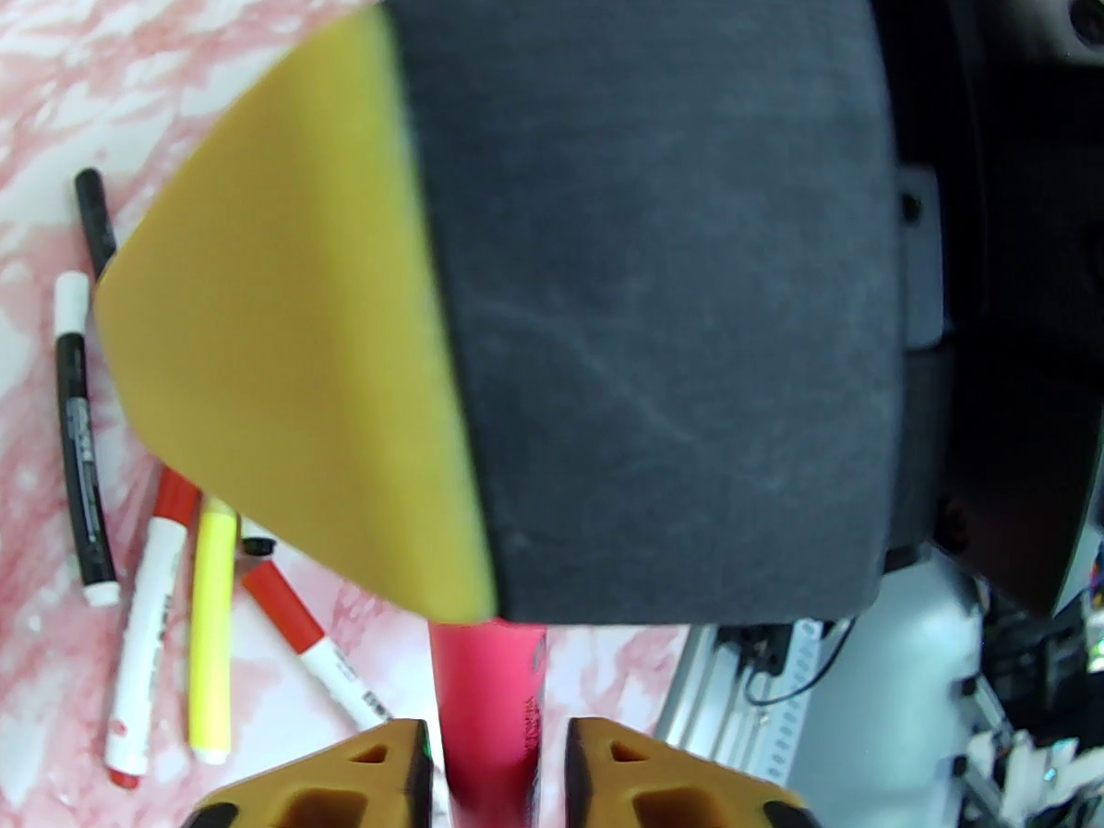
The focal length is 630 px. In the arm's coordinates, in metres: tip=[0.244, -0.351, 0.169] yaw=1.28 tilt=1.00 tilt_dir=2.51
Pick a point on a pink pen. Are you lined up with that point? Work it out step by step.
Pink pen: at (490, 668)
Spot straight below the gripper: (463, 724)
Gap right in the picture ≈ -0.008 m (as if seen from straight overhead; perspective puts the point's pixel right of the landing spot)
Gap up in the picture ≈ 0.007 m
Picture right, in the arm's axes = (cos(yaw), sin(yaw)) = (cos(1.28), sin(1.28)) = (0.287, 0.958)
Picture up, in the arm's axes = (-sin(yaw), cos(yaw)) = (-0.958, 0.287)
Move = gap right × picture right + gap up × picture up = -0.008 × (0.287, 0.958) + 0.007 × (-0.958, 0.287) = (-0.009, -0.006) m
Goal = tip + move = (0.244, -0.351) + (-0.009, -0.006) = (0.235, -0.357) m
Distance to move = √((-0.009)² + (-0.006)²) = 0.011 m
Lined up (within 0.02 m)? 0.011 < 0.02, so yes
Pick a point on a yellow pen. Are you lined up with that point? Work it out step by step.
Yellow pen: at (207, 622)
Spot straight below the gripper: (463, 724)
Gap right in the picture ≈ -0.031 m
Gap up in the picture ≈ 0.030 m
Picture right, in the arm's axes = (cos(yaw), sin(yaw)) = (cos(1.28), sin(1.28)) = (0.287, 0.958)
Picture up, in the arm's axes = (-sin(yaw), cos(yaw)) = (-0.958, 0.287)
Move = gap right × picture right + gap up × picture up = -0.031 × (0.287, 0.958) + 0.030 × (-0.958, 0.287) = (-0.038, -0.021) m
Goal = tip + move = (0.244, -0.351) + (-0.038, -0.021) = (0.206, -0.372) m
Distance to move = √((-0.038)² + (-0.021)²) = 0.043 m
Lined up (within 0.02 m)? 0.043 ≥ 0.02, so no
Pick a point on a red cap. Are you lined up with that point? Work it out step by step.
Red cap: at (265, 580)
Spot straight below the gripper: (463, 724)
Gap right in the picture ≈ -0.009 m
Gap up in the picture ≈ 0.050 m
Picture right, in the arm's axes = (cos(yaw), sin(yaw)) = (cos(1.28), sin(1.28)) = (0.287, 0.958)
Picture up, in the arm's axes = (-sin(yaw), cos(yaw)) = (-0.958, 0.287)
Move = gap right × picture right + gap up × picture up = -0.009 × (0.287, 0.958) + 0.050 × (-0.958, 0.287) = (-0.050, 0.006) m
Goal = tip + move = (0.244, -0.351) + (-0.050, 0.006) = (0.194, -0.345) m
Distance to move = √((-0.050)² + 0.006²) = 0.050 m
Lined up (within 0.02 m)? 0.050 ≥ 0.02, so no
